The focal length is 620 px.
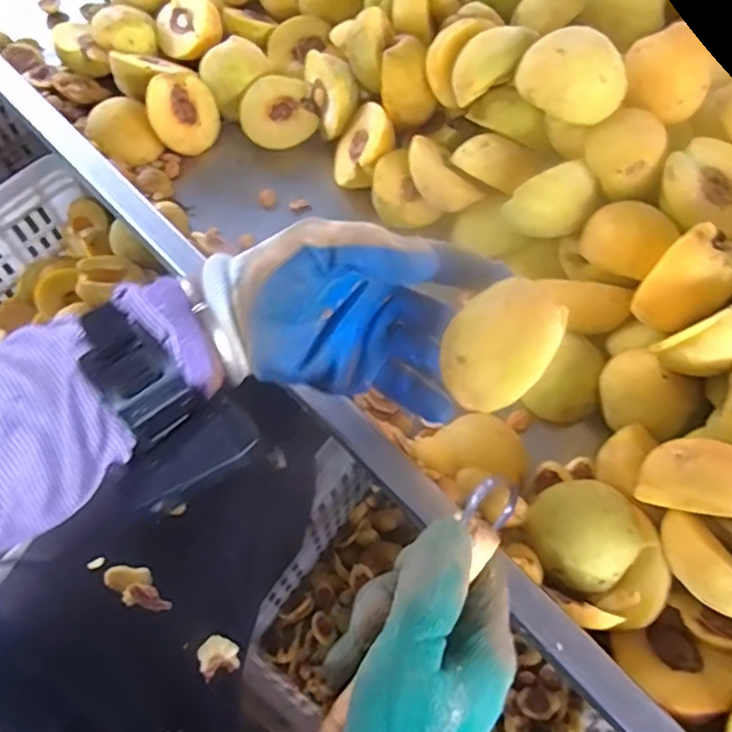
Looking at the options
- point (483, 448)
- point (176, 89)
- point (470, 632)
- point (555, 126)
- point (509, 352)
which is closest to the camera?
point (470, 632)

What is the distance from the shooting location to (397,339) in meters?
0.356

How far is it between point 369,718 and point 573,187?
33.6 cm

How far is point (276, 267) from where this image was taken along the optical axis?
29.3 centimetres

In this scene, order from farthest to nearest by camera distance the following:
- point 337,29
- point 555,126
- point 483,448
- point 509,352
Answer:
1. point 337,29
2. point 555,126
3. point 483,448
4. point 509,352

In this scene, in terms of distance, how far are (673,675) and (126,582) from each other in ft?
0.998

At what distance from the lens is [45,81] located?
1.895ft

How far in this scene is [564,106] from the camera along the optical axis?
0.403 meters

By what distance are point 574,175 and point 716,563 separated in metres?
0.247

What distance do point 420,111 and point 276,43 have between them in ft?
0.549

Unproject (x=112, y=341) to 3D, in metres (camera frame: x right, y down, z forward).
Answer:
(-0.120, -0.012, 0.294)

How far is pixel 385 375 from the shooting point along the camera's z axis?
35.2 centimetres

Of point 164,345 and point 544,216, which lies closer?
point 164,345

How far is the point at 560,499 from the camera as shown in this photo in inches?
13.80

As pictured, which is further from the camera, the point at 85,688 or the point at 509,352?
the point at 85,688

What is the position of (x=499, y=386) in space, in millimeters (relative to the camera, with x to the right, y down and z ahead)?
(62, 10, 287)

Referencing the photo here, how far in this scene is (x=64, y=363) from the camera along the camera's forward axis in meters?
0.285

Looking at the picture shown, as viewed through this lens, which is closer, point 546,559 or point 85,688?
point 546,559

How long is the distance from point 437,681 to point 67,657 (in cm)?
28.5

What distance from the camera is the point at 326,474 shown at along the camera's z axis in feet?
1.822

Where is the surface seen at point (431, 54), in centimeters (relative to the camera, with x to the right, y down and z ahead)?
(5.0, -23.9, 47.7)

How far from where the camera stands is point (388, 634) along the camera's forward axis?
24.4 centimetres

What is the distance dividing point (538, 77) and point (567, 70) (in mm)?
19
